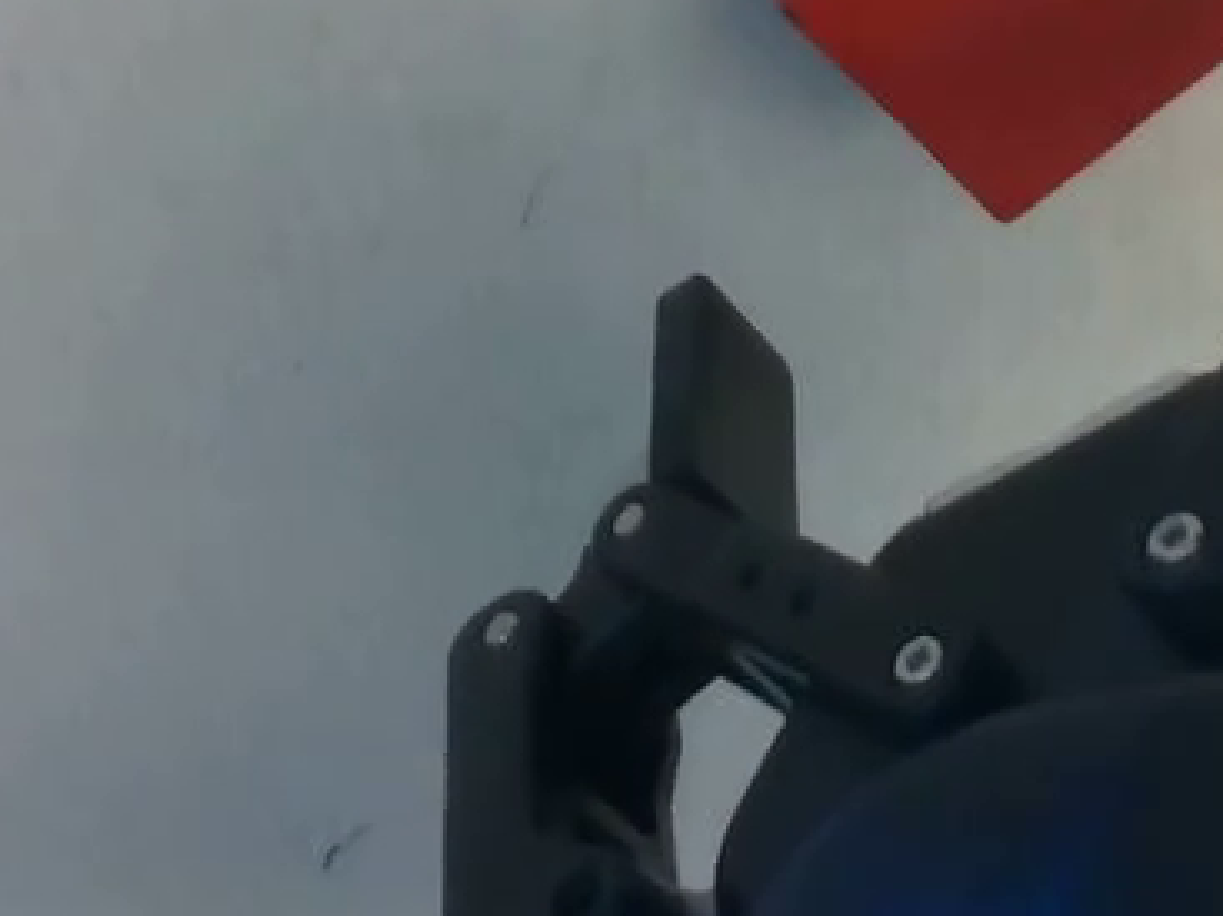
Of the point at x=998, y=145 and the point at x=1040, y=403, the point at x=998, y=145 is higher.
